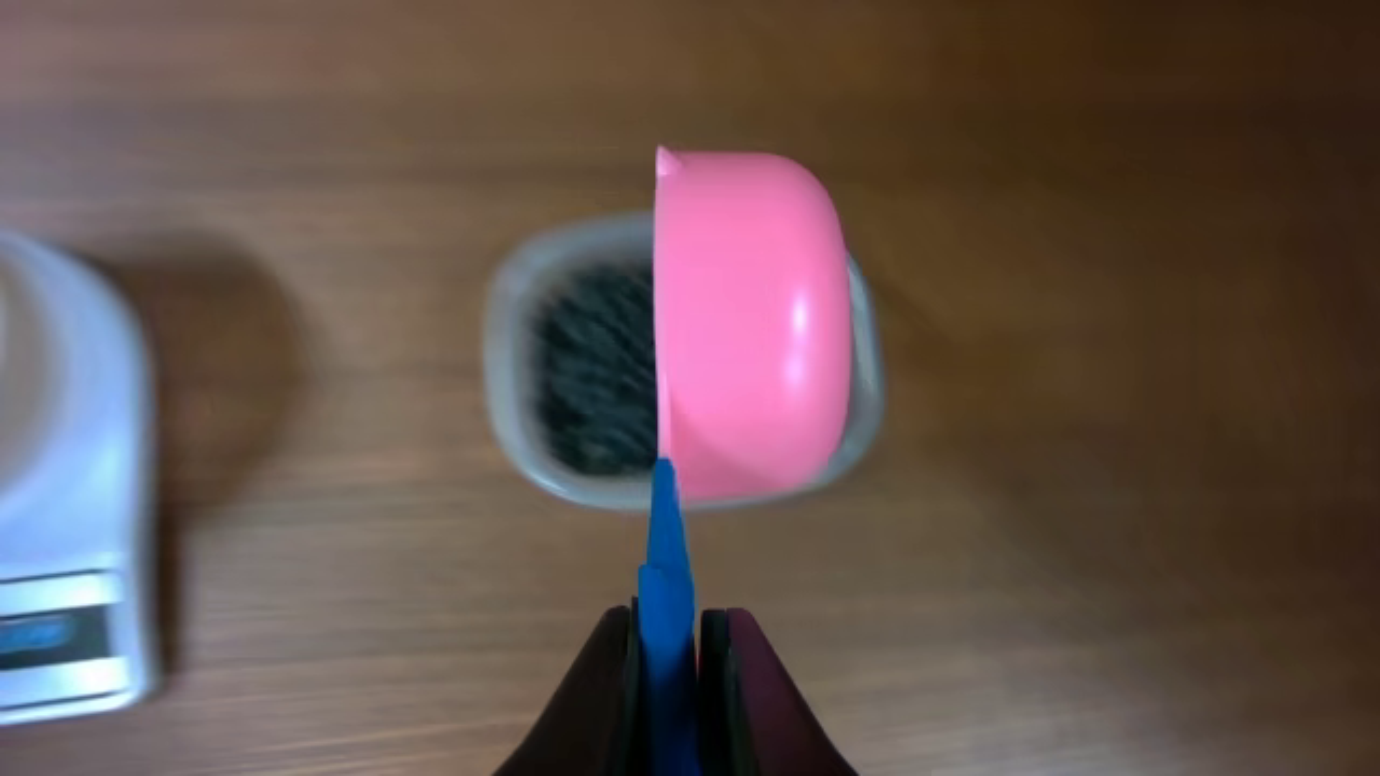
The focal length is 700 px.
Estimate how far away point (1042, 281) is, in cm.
39.3
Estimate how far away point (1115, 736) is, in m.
0.362
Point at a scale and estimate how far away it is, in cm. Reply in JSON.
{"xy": [78, 660], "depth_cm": 30.1}
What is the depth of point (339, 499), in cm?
33.9
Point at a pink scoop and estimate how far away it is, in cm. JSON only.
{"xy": [749, 257], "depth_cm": 12.9}
